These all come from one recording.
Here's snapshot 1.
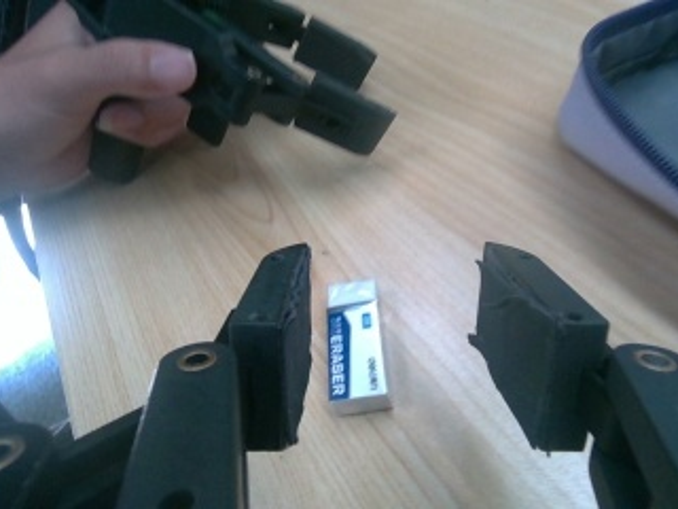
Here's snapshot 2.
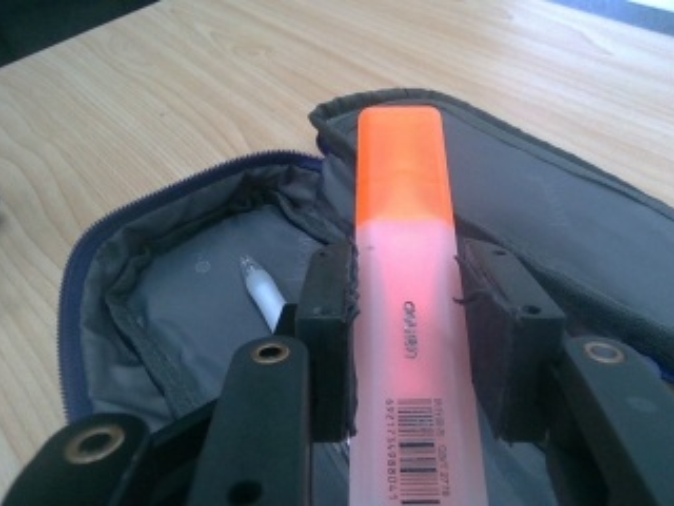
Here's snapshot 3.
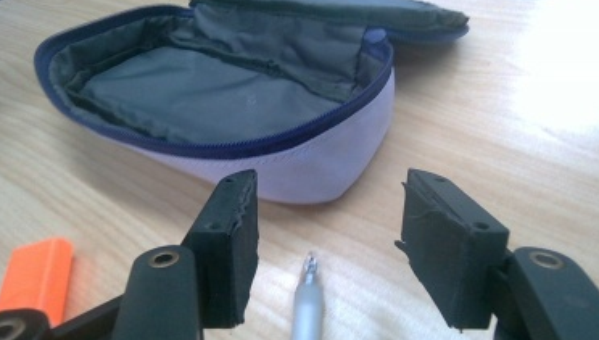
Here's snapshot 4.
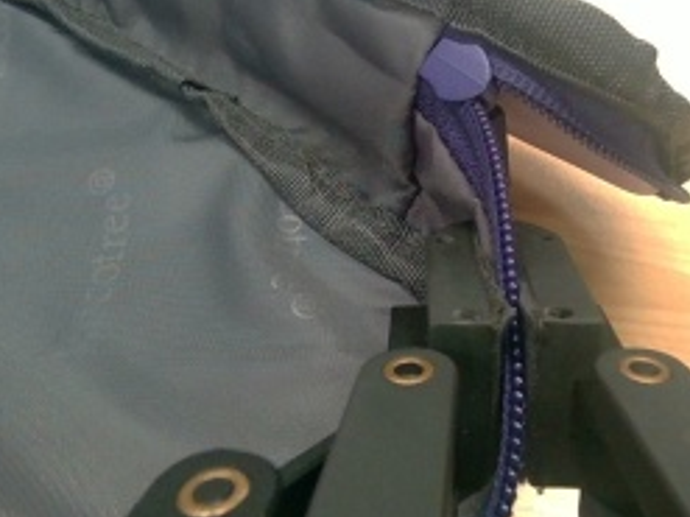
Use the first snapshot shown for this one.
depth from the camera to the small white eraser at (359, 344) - 14.5 centimetres
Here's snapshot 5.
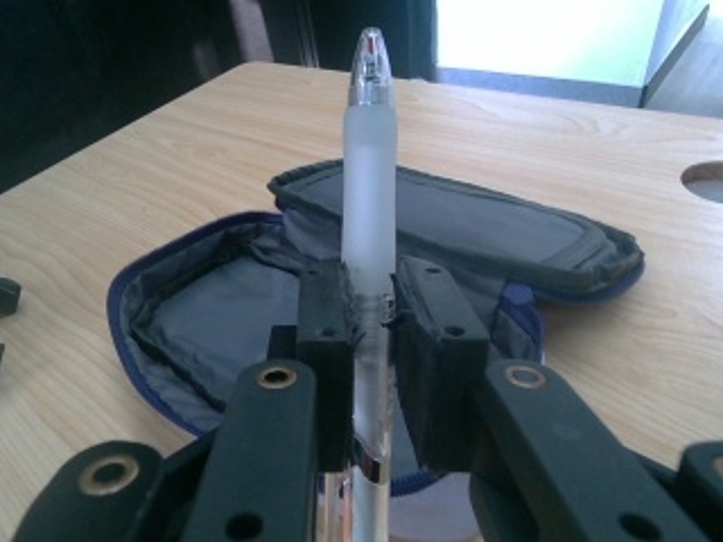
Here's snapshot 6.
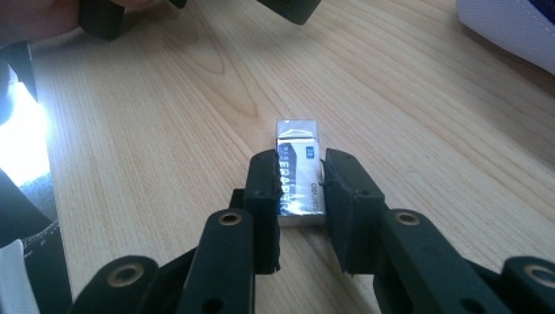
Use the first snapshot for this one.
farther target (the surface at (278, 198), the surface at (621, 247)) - the surface at (278, 198)
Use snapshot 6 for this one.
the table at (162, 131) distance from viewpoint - 14.3 centimetres
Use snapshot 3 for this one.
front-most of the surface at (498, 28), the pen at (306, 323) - the pen at (306, 323)
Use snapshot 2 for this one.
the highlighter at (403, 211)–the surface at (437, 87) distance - 24.5 centimetres
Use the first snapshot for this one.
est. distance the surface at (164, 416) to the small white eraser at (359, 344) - 9.2 centimetres
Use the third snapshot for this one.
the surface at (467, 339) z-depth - 12.6 centimetres
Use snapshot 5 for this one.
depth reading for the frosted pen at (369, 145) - 9.8 centimetres
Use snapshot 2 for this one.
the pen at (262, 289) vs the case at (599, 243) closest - the case
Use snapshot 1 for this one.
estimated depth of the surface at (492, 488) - 12.1 centimetres
